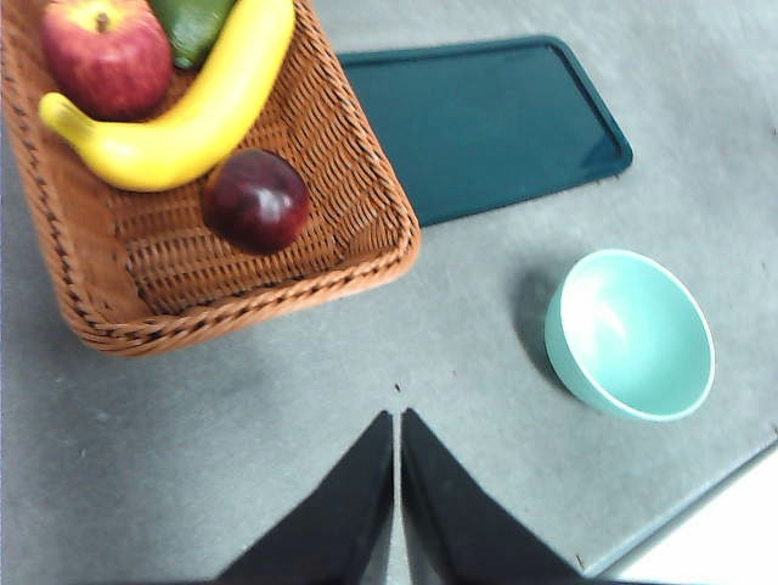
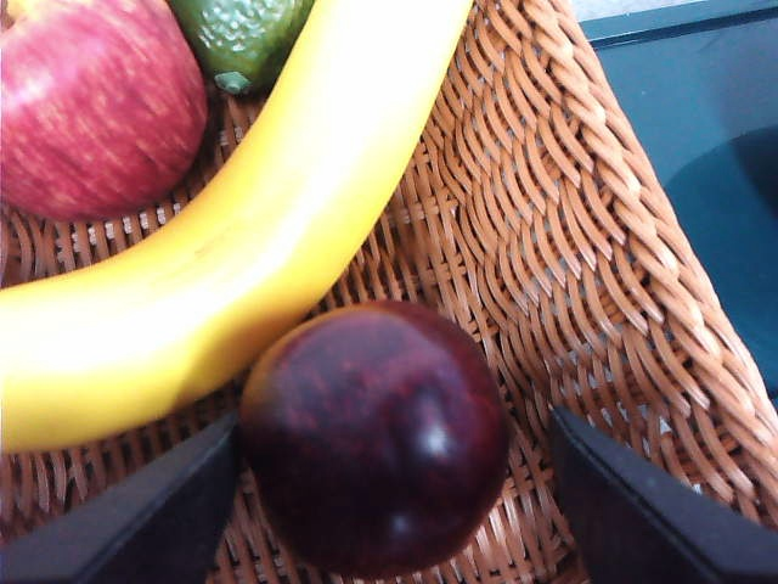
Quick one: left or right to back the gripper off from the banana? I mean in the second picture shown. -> right
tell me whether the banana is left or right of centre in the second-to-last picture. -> left
